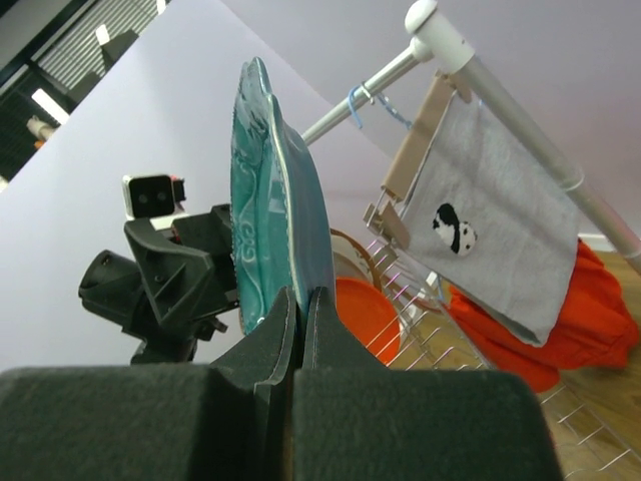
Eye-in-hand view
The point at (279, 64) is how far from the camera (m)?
About 0.951 metres from the camera.
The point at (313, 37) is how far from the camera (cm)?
The point at (313, 37) sits about 79.6 centimetres away.
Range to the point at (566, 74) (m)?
The camera is 0.521 metres from the point at (566, 74).
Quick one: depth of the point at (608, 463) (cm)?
About 51.1 centimetres from the camera.
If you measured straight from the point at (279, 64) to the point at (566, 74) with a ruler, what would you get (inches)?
I get 25.3 inches.
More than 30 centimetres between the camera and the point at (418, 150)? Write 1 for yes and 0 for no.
1
